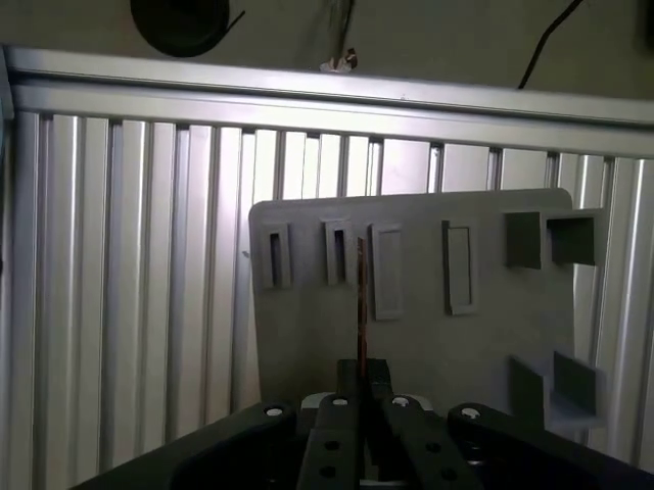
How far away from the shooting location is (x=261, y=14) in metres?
1.03

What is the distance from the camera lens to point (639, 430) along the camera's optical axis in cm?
27.9

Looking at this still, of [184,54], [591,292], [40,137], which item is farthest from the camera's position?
[184,54]

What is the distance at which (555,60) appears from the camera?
112.7cm

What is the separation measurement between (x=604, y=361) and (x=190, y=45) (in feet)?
3.52

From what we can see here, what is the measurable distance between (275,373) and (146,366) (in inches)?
3.16

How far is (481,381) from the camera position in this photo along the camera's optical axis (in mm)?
260

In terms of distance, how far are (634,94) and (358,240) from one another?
1.33 meters

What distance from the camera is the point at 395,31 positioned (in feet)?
3.48

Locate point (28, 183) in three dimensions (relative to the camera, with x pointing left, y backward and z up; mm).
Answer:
(178, -237, 39)

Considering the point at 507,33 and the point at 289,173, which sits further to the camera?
the point at 507,33

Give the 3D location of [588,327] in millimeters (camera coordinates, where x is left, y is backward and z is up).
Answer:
(-177, -272, -53)

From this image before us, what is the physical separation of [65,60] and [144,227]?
0.344 feet

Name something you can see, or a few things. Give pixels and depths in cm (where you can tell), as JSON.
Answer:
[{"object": "grey fixture plate", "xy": [429, 337], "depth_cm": 25.5}, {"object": "ram", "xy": [360, 296]}]

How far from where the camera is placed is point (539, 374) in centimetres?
23.1

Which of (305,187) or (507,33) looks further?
(507,33)

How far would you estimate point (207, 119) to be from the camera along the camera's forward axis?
9.59 inches

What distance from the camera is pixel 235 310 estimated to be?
25.2 cm
